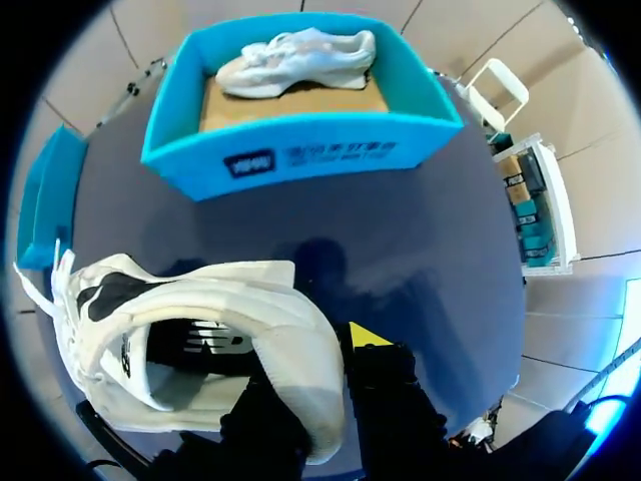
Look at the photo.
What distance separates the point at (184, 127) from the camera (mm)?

209

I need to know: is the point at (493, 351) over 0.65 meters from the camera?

no

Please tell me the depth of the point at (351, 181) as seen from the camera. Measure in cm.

31.1

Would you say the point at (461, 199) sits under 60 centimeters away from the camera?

yes

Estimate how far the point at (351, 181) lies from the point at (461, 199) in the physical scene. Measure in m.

0.231

